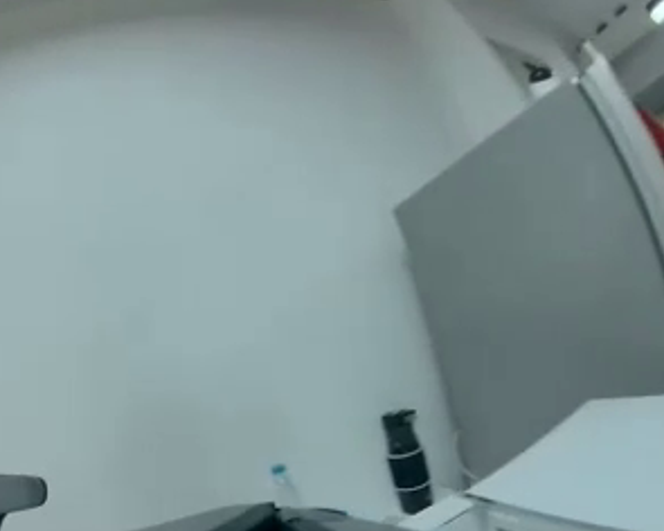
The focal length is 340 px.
Find the distance between the point at (x=241, y=397) and the camera. Report lengths in centimeters.
67.0

Would the point at (x=199, y=327) be more than 50 centimetres from the camera in this shot? Yes or no?
yes

quick q: the point at (x=16, y=174) under 30 centimetres from the cam? Yes or no?
no

